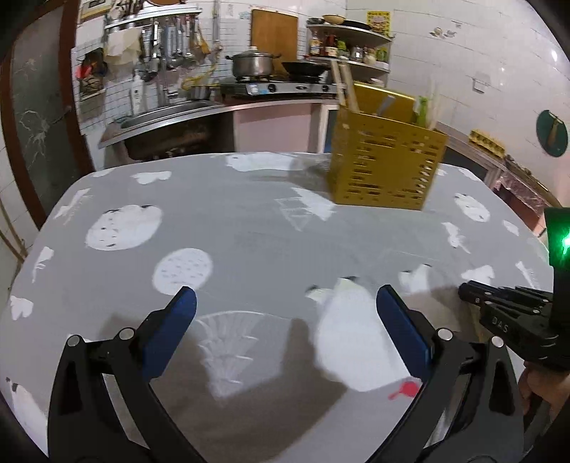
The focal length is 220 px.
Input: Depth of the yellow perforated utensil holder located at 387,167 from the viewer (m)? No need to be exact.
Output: 0.26
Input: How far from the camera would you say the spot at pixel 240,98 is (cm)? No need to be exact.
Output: 103
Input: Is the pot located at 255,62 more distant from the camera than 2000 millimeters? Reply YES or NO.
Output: NO
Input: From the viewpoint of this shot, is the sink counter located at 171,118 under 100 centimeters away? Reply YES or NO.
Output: YES
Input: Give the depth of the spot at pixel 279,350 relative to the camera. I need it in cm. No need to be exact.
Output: 15
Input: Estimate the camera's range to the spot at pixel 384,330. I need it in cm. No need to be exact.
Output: 16
